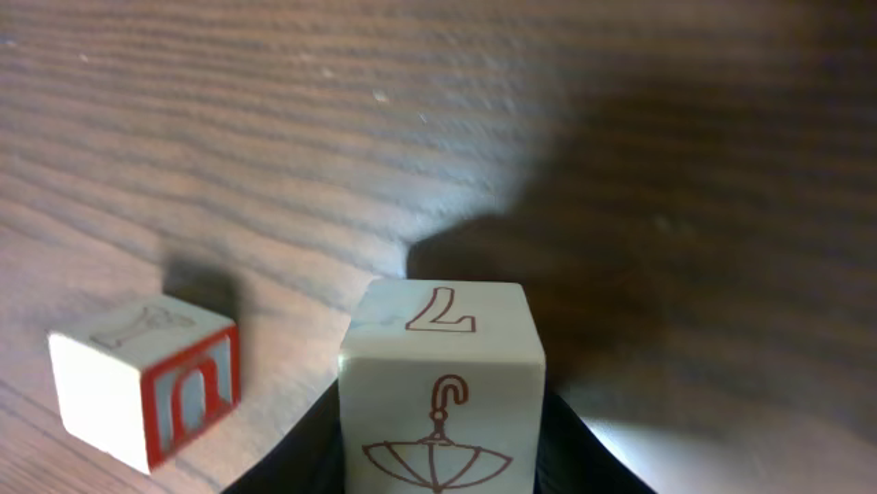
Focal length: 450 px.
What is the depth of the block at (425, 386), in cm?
7.1
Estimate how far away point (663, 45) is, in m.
0.07
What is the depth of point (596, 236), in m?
0.08
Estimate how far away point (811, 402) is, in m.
0.08
